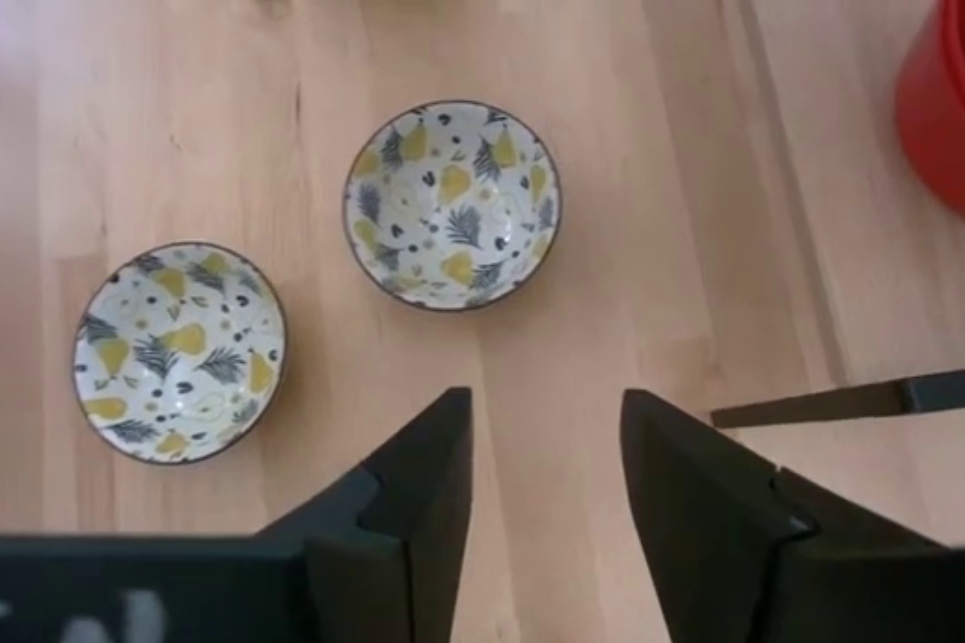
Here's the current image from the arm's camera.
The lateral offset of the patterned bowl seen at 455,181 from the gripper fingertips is 0.030 meters left.
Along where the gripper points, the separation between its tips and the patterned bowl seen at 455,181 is 0.296 meters.
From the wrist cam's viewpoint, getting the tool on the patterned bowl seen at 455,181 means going up.
